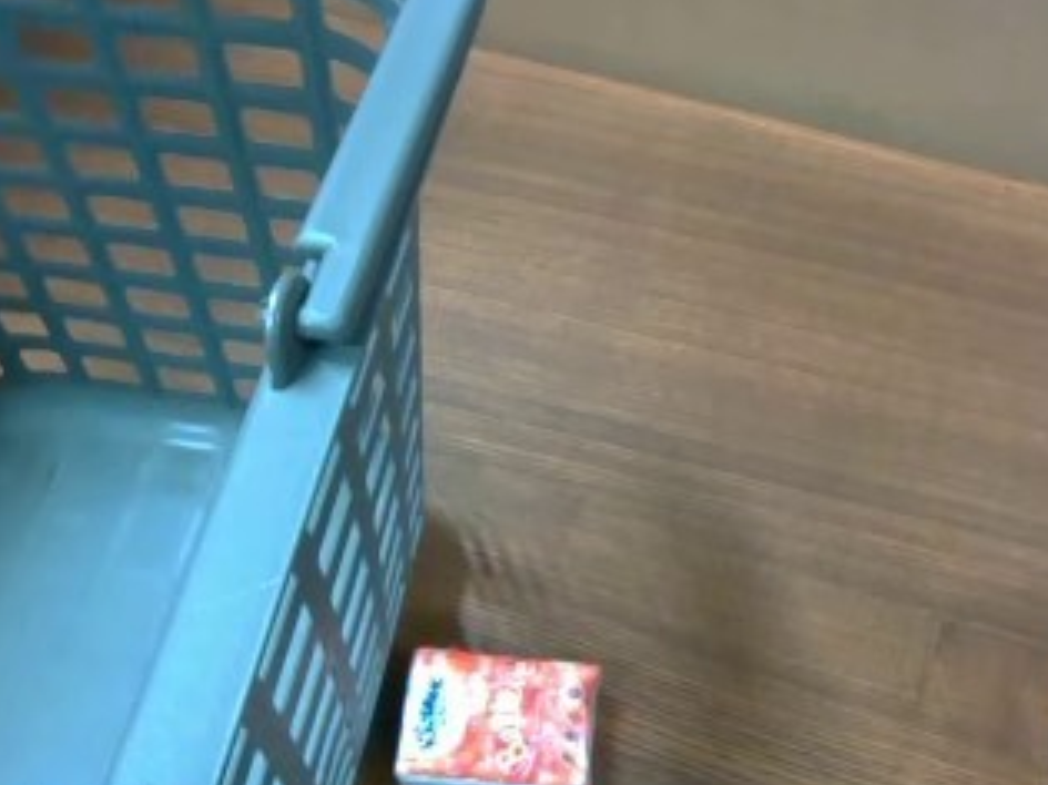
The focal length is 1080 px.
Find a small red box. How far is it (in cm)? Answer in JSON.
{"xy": [497, 710], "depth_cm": 41.1}
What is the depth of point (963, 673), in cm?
44.7
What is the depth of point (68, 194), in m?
0.39
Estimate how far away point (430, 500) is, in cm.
49.6
